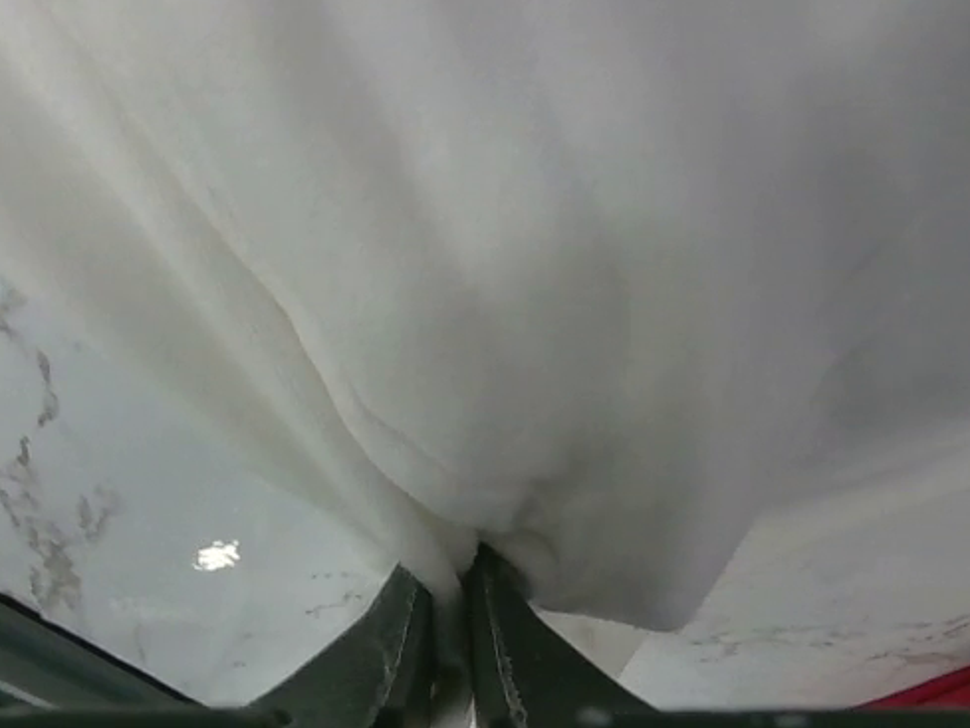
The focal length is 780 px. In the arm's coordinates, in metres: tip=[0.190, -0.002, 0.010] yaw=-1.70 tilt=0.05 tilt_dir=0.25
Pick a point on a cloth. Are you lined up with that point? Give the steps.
Cloth: pixel (576, 276)
Spot straight below the gripper: (450, 570)
Gap right in the image ≈ 0.017 m
Gap up in the image ≈ 0.064 m
Image right, in the arm's axes = (cos(yaw), sin(yaw)) = (cos(-1.70), sin(-1.70)) = (-0.129, -0.992)
Image up, in the arm's axes = (-sin(yaw), cos(yaw)) = (0.992, -0.129)
Move = gap right × image right + gap up × image up = 0.017 × (-0.129, -0.992) + 0.064 × (0.992, -0.129) = (0.061, -0.025) m
New position = tip + move = (0.190, -0.002) + (0.061, -0.025) = (0.251, -0.027) m
Length of the move = √(0.061² + (-0.025)²) = 0.066 m
Lined up (within 0.02 m)? 0.066 ≥ 0.02, so no
